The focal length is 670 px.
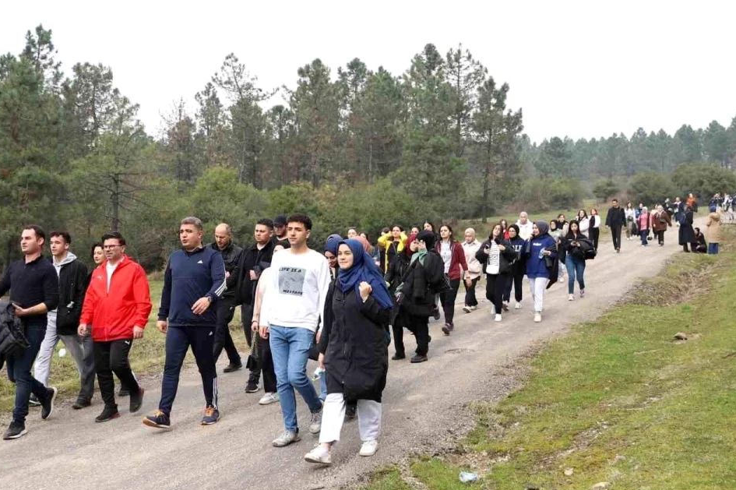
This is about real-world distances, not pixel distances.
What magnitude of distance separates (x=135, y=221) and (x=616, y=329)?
2831 centimetres

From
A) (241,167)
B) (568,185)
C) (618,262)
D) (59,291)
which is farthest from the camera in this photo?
(568,185)

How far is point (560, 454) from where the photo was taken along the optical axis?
6.05 meters

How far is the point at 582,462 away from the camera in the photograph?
5.73 metres

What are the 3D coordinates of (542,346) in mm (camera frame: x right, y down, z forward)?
(2839, 1652, 10882)

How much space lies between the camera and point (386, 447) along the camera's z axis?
20.4ft

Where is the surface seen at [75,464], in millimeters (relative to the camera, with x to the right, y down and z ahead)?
(-2656, 1991, 5886)

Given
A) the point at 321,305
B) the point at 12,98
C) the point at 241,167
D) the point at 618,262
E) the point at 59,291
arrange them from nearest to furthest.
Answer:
the point at 321,305, the point at 59,291, the point at 618,262, the point at 12,98, the point at 241,167

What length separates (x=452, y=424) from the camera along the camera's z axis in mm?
6990

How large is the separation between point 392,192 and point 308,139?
453 inches

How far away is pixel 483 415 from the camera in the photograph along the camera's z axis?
7315mm

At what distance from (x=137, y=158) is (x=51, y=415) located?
95.0ft

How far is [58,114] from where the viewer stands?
1272 inches

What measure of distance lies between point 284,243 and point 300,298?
2.64 m

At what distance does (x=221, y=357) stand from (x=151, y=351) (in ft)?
6.00

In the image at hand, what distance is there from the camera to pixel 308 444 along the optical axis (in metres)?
6.31

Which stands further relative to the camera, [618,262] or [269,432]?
[618,262]

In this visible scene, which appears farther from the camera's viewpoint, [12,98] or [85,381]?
[12,98]

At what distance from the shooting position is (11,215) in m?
28.3

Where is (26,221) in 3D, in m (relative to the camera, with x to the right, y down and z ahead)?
(-14.97, -1.03, 28.71)

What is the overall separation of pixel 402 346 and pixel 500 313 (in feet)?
12.9

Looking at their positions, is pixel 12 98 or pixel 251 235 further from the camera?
pixel 251 235

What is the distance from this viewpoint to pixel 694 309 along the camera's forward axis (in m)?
14.4
